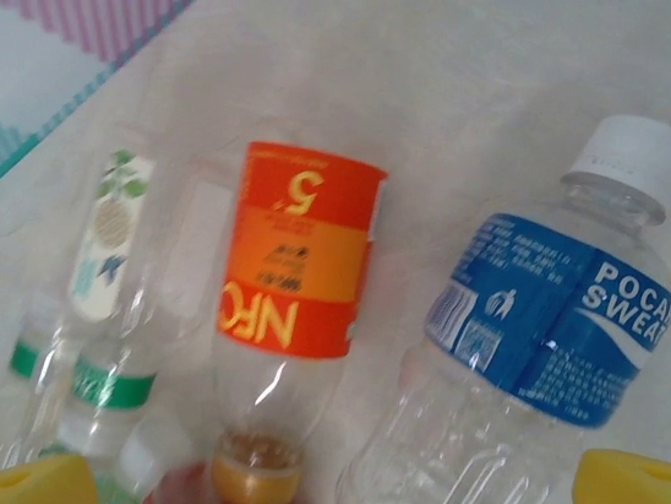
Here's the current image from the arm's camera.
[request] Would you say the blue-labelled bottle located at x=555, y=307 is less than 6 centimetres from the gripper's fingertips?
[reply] no
